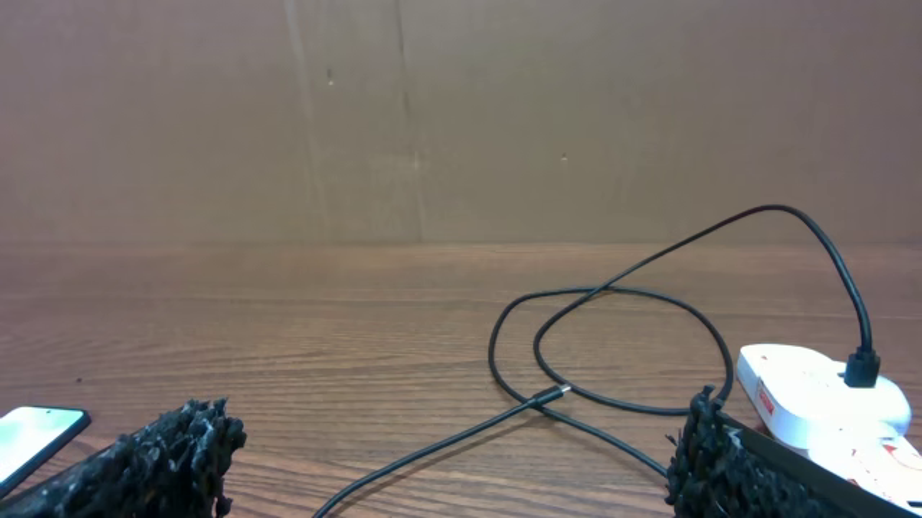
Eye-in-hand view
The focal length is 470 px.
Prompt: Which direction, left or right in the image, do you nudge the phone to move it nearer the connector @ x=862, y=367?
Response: right

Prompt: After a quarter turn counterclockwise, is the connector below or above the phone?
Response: above

